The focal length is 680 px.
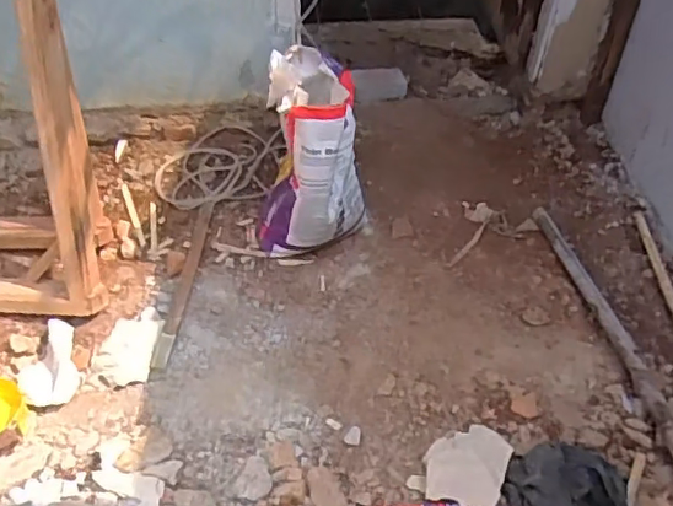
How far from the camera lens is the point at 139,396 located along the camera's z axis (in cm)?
156.7

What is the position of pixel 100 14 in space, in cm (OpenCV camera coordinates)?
(-68.1, -68.8, 191.6)

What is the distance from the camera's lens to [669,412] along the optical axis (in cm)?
155.8

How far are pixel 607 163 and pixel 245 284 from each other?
1.21 meters

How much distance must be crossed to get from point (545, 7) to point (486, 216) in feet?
2.28

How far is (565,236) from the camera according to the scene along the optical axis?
6.471 ft

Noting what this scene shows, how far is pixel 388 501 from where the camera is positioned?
1.45 meters

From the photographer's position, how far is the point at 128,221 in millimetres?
2009

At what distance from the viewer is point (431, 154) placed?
2242 mm

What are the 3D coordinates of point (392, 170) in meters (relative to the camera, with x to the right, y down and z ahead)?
(0.176, -0.266, 2.172)

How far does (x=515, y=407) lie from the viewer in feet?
5.24

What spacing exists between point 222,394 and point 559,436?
76.2cm

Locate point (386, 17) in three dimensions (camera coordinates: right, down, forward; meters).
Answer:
(0.189, -0.905, 2.592)

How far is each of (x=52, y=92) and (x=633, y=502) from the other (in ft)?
4.90

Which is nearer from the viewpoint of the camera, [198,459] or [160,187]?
[198,459]

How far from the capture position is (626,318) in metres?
1.78

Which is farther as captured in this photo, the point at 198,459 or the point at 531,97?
the point at 531,97

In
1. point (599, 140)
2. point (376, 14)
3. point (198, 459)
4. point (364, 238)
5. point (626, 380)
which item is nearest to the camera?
point (198, 459)

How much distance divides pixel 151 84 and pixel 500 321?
1.26m

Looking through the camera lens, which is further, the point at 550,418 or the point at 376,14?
the point at 376,14

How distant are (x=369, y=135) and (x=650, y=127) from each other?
0.86 metres

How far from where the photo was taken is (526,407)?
1.60 metres

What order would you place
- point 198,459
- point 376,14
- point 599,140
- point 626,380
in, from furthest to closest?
point 376,14
point 599,140
point 626,380
point 198,459
